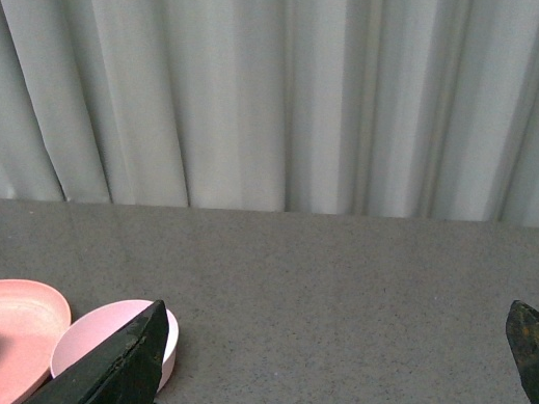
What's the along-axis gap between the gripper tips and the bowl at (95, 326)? ~0.247 m
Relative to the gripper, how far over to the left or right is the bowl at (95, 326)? left: 0.224 m
